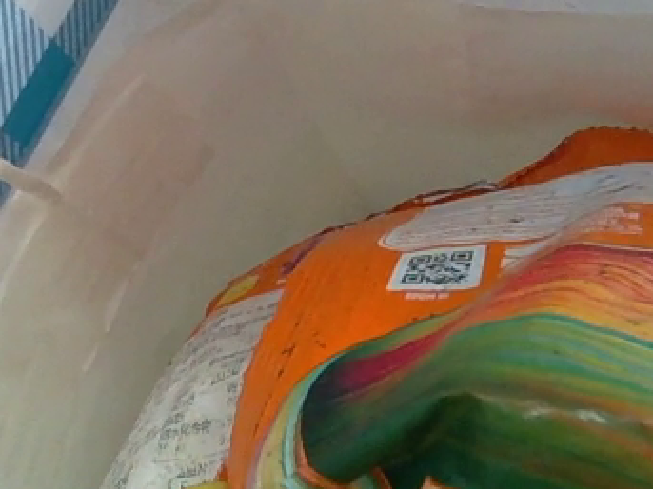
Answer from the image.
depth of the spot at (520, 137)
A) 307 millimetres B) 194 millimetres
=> B) 194 millimetres
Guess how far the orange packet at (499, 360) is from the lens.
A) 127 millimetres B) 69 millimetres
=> B) 69 millimetres
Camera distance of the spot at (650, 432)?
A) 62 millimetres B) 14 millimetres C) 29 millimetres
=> A) 62 millimetres
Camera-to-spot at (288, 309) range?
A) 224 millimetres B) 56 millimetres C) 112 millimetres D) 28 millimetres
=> C) 112 millimetres
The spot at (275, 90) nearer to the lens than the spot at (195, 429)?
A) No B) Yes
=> A) No
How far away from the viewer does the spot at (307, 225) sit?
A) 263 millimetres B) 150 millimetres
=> A) 263 millimetres
